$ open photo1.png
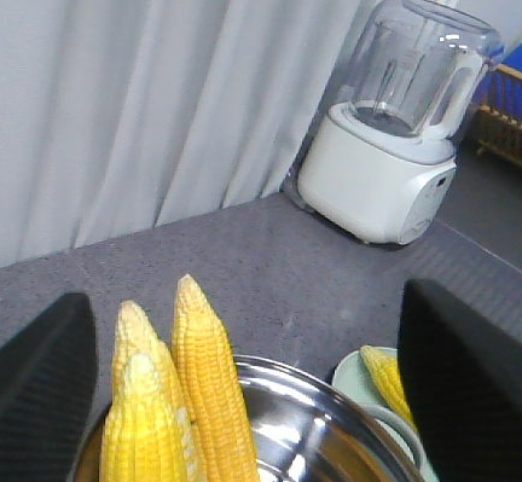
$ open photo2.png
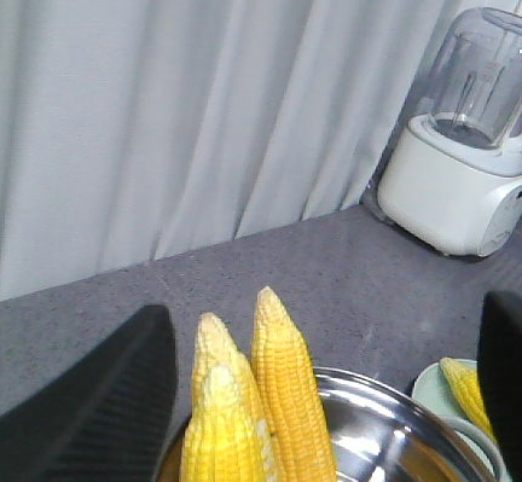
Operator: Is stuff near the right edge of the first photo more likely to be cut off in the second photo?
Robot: yes
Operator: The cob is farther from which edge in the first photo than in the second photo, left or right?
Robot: right
